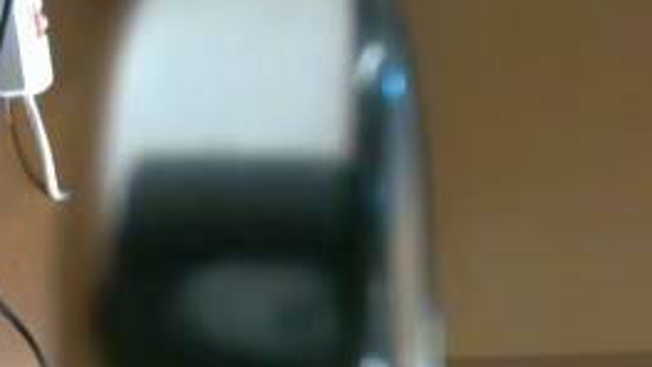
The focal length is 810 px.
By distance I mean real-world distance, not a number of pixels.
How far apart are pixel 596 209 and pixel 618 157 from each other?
0.207 ft

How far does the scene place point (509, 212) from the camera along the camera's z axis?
0.920 metres

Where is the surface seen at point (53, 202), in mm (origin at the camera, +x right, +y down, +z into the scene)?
(-214, 15, 626)

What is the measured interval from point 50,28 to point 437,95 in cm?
42.7

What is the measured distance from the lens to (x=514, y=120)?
2.938 ft

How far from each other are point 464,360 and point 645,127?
1.109ft

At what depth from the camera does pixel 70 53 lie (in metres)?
0.691

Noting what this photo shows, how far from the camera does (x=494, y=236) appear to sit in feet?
3.044

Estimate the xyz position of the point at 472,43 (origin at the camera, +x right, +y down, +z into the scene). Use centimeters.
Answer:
(15.8, -15.2, 88.0)

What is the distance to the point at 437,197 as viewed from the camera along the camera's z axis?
3.026 feet

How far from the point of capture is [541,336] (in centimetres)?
95.5

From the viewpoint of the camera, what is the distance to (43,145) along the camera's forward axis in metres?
0.573

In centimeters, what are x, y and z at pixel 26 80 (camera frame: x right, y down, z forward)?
(-20.3, -6.9, 53.9)

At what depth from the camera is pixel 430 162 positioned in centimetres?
91.4

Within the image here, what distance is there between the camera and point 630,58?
0.874m

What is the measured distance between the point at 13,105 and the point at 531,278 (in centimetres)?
61.5
